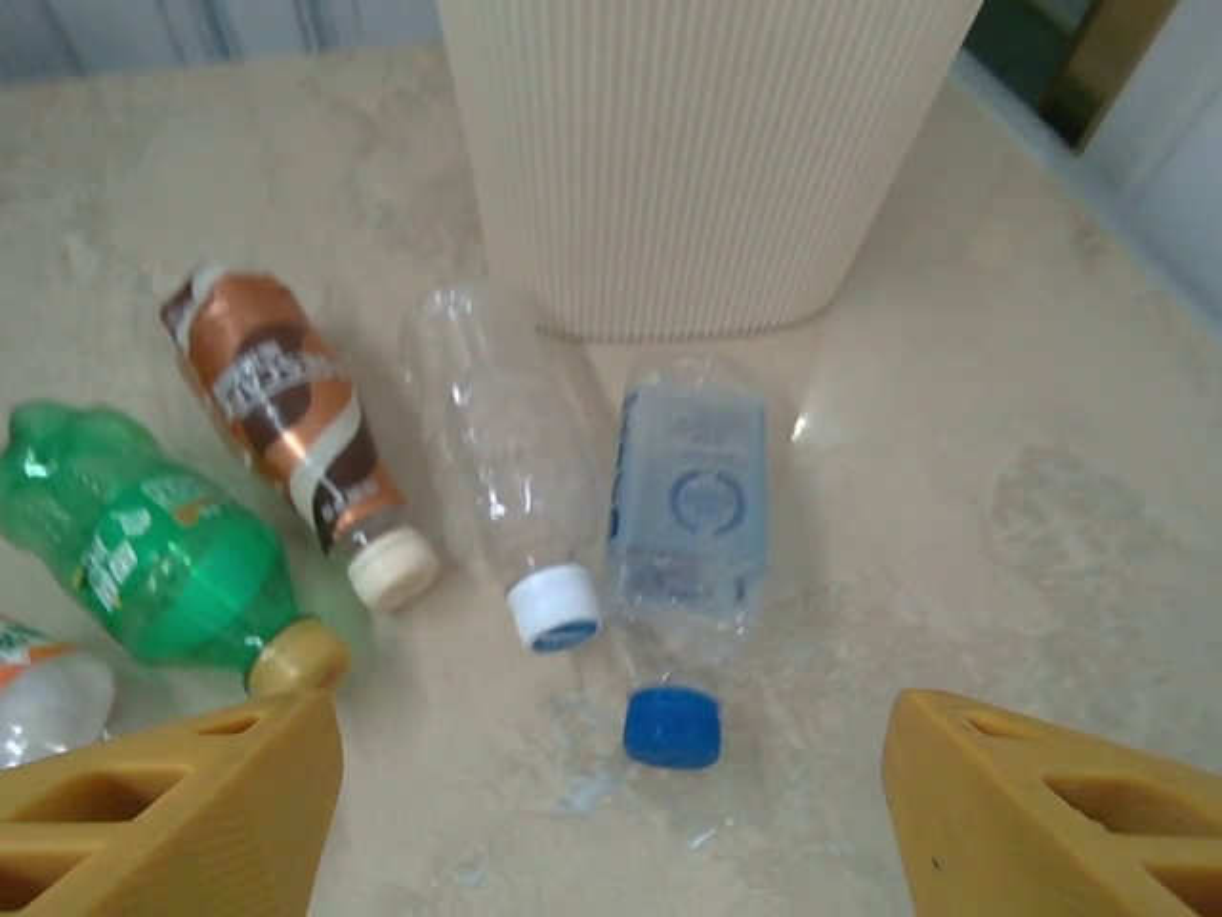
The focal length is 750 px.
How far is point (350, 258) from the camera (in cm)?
42.0
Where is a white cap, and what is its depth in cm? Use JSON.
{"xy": [554, 602], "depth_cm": 25.9}
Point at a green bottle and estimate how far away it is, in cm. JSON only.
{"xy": [176, 568], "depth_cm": 24.8}
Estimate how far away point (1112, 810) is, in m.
0.07
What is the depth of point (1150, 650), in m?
0.31
